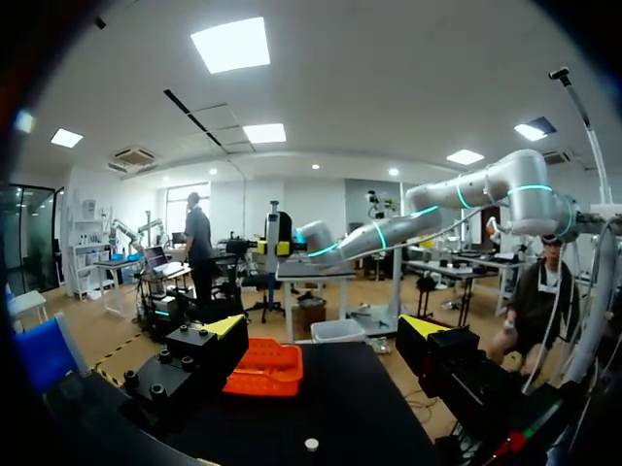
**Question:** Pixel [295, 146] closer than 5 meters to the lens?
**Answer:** yep

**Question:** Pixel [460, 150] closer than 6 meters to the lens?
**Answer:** yep

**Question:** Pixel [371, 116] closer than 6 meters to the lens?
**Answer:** yep

